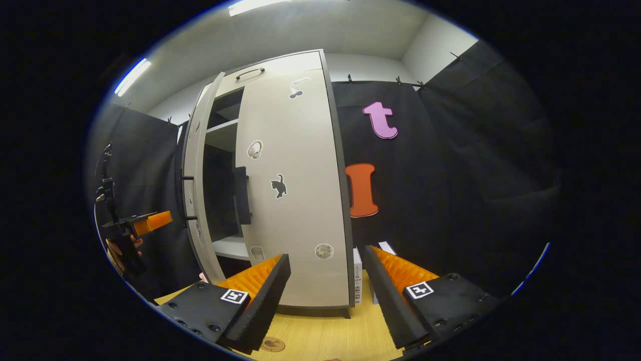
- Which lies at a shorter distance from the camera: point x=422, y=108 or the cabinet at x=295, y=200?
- The cabinet at x=295, y=200
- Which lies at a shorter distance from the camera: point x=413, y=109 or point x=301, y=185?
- Point x=301, y=185
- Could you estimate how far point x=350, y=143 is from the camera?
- 847 mm
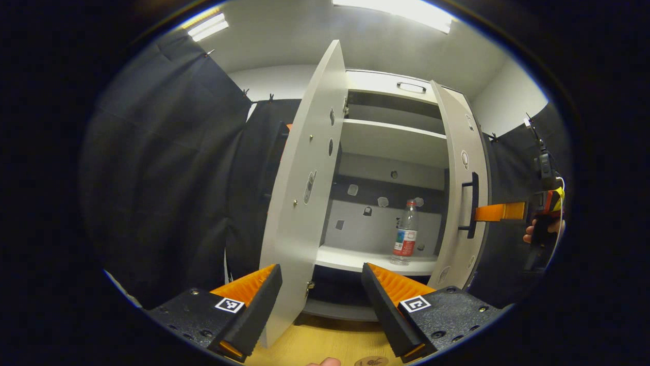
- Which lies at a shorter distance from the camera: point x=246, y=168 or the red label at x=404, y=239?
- The red label at x=404, y=239
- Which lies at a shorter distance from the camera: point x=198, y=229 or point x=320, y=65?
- Point x=320, y=65
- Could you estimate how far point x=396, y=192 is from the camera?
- 637 mm
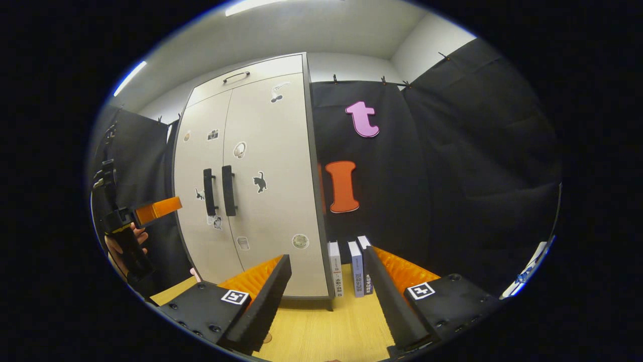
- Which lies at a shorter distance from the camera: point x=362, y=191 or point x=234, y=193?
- Point x=234, y=193
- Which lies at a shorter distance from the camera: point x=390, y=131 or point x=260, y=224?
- Point x=260, y=224
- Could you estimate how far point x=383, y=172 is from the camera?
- 888 mm
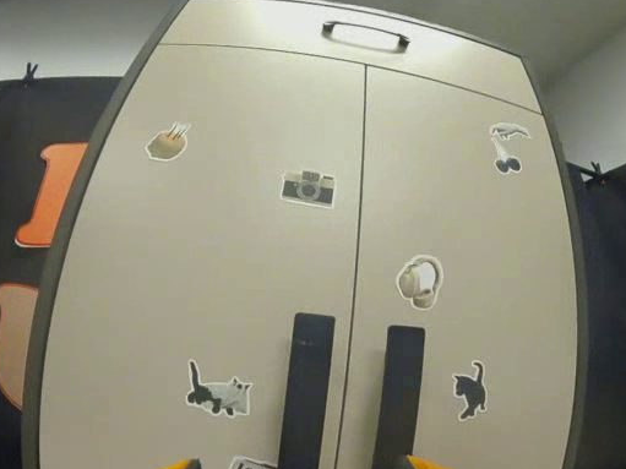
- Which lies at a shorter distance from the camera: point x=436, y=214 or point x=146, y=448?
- Point x=146, y=448
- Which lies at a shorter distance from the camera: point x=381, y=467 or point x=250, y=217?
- Point x=381, y=467
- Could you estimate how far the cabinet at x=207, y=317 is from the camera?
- 207 mm
